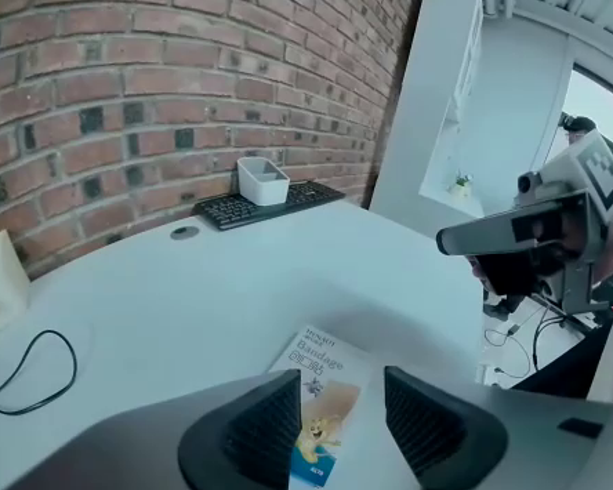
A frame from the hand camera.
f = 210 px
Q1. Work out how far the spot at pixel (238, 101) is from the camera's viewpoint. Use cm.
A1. 45.0cm

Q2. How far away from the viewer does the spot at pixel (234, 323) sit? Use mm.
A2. 237mm

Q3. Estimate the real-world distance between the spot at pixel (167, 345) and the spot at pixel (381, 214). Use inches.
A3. 44.7in

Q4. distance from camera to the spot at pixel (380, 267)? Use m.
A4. 0.372m

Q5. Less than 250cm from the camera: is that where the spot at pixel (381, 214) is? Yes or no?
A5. yes

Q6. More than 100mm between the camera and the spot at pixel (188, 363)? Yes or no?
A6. yes

